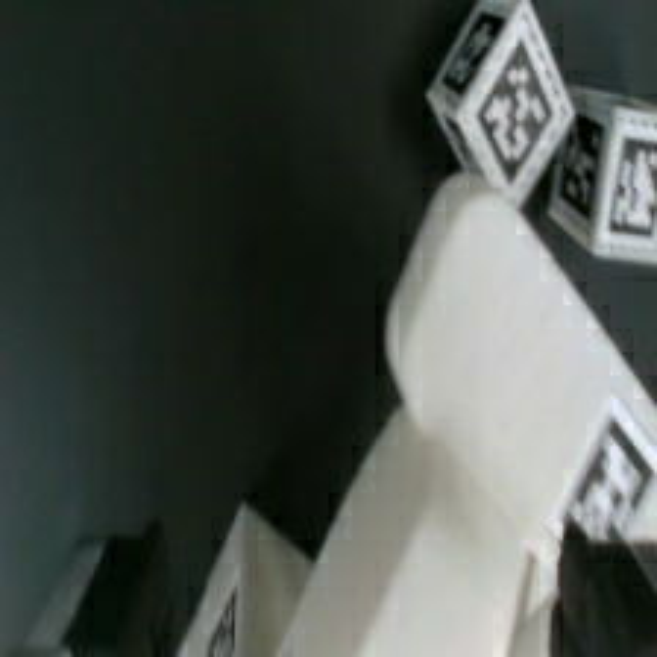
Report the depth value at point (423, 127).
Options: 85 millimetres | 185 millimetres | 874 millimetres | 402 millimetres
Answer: 185 millimetres
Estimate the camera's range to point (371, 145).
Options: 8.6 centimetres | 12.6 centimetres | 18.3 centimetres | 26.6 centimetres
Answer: 18.3 centimetres
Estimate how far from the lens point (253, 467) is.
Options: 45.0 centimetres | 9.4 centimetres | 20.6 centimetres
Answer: 20.6 centimetres
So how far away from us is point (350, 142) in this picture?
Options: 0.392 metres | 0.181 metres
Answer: 0.181 metres
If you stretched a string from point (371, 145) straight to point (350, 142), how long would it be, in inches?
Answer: 0.3 inches
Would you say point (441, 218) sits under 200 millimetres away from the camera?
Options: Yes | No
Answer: Yes
